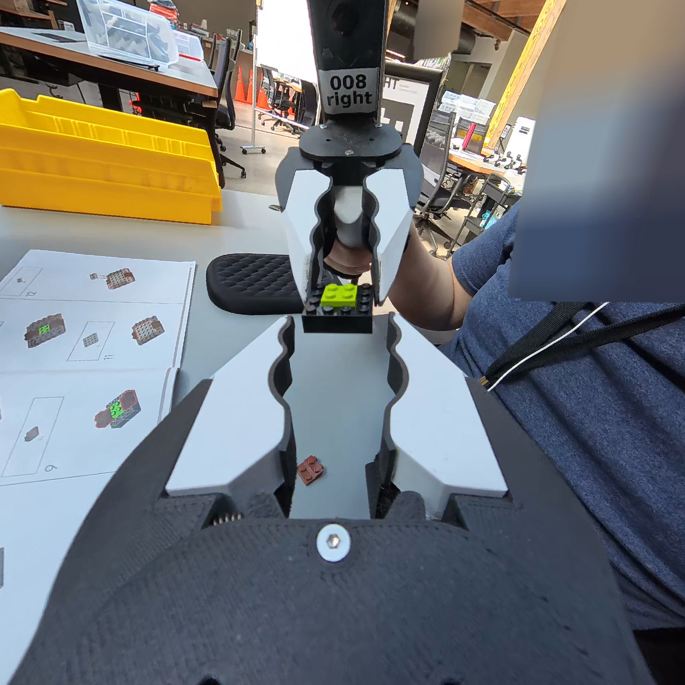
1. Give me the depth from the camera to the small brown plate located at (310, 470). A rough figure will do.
About 226 mm.
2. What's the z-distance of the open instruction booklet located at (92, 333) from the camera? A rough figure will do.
About 277 mm.
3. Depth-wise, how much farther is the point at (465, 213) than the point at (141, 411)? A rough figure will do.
About 3679 mm.
